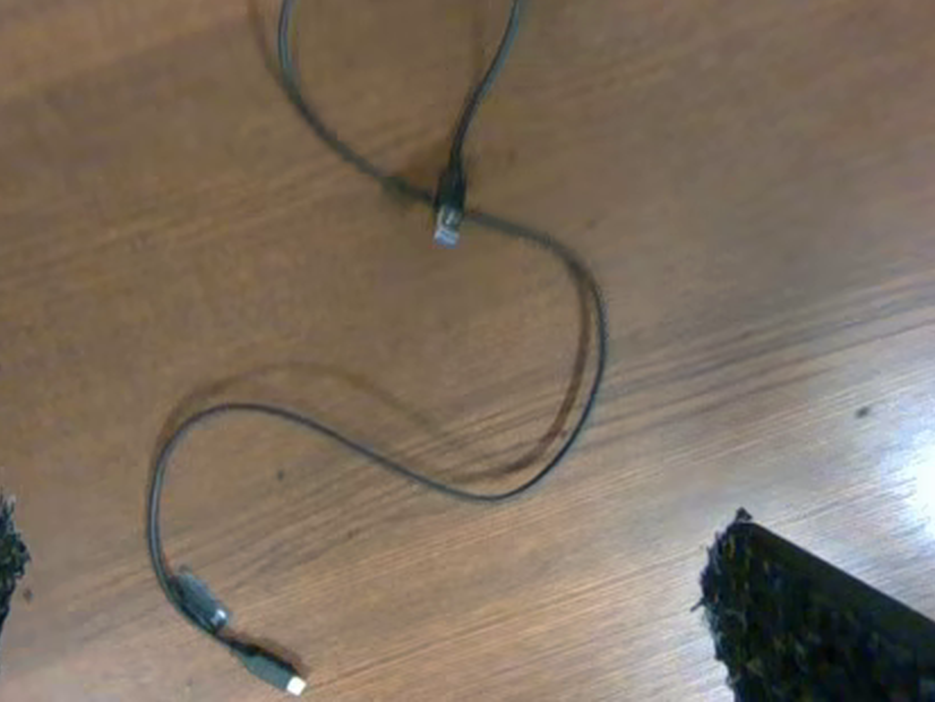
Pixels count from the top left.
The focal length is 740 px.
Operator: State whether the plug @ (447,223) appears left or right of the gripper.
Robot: right
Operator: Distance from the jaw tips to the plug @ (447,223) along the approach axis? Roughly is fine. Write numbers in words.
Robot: twenty-eight centimetres
